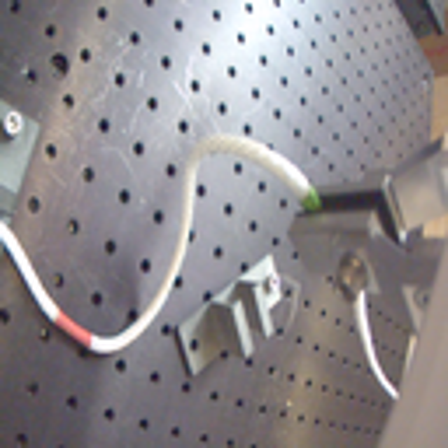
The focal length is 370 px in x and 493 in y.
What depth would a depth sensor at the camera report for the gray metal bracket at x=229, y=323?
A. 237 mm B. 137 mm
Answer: A
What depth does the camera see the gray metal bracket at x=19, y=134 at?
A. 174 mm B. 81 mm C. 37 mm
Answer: A
